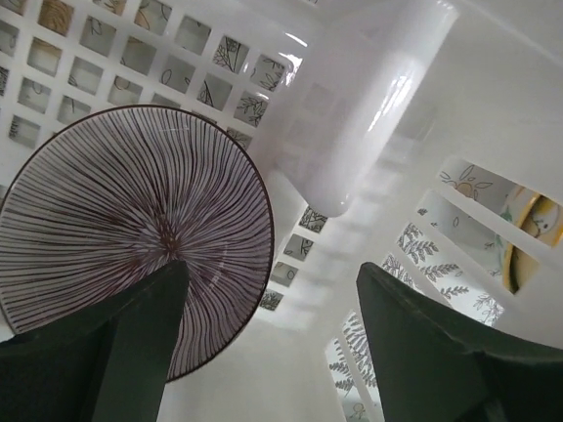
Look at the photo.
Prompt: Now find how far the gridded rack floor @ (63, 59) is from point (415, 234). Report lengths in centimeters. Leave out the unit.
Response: 22

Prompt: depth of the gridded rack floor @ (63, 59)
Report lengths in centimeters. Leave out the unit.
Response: 18

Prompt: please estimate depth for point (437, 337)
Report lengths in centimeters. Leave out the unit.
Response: 7

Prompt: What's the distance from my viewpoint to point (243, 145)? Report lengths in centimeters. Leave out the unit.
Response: 20

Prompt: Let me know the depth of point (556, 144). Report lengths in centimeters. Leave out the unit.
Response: 13

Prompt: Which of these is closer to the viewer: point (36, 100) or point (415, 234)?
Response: point (36, 100)

